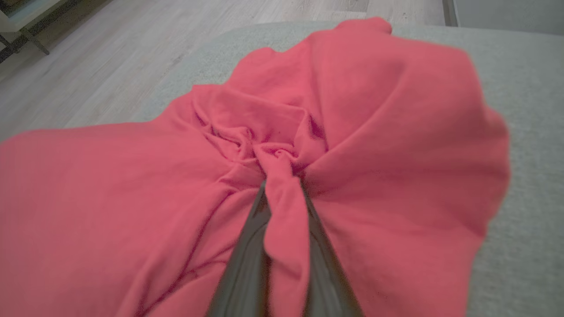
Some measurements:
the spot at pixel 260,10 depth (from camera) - 37.9 inches
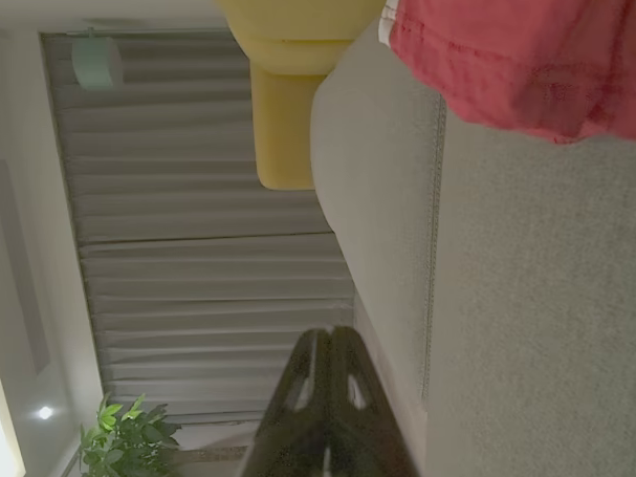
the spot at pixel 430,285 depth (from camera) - 24.0 inches
